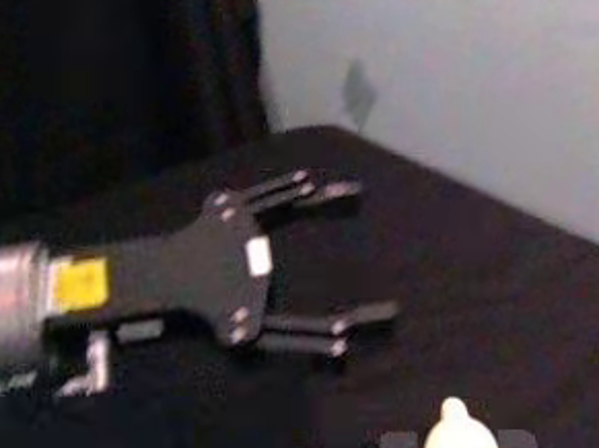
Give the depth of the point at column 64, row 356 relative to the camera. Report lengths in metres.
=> About 0.371 m.
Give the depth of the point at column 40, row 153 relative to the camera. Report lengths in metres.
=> About 0.973 m.
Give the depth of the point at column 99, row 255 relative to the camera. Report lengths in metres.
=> About 0.379 m.
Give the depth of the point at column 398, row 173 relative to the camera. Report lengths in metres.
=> About 0.746 m.
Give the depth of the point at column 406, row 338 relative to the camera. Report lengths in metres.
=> About 0.520 m.
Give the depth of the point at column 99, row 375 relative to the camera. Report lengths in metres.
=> About 0.348 m.
